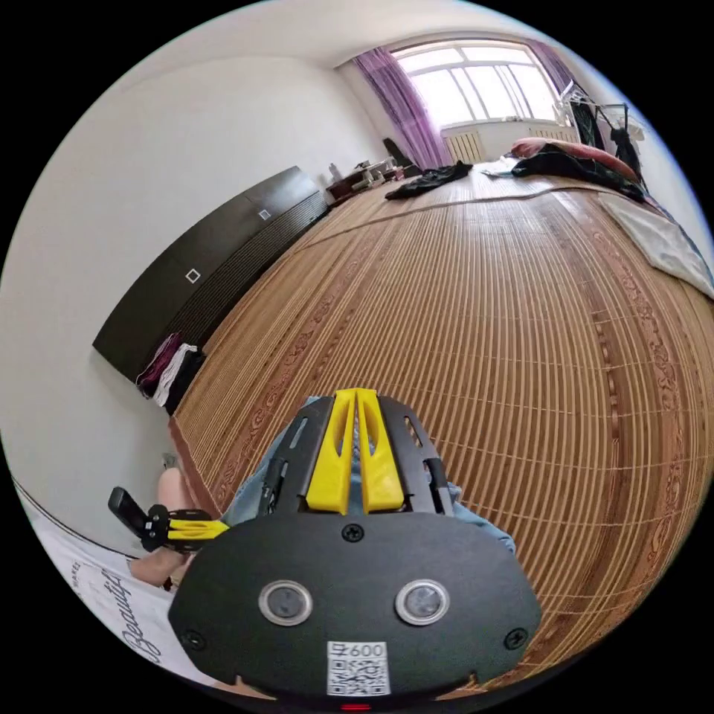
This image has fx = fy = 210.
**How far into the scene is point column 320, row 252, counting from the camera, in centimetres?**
Approximately 139.0 cm.

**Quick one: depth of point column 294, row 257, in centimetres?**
I'd say 169.1 cm.

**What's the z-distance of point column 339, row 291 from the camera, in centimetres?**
Somewhere near 87.5 cm.

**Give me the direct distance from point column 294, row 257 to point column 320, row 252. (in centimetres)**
That's roughly 44.3 cm.

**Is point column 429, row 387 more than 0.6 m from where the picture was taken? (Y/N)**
N

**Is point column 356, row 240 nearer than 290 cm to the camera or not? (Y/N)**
Y

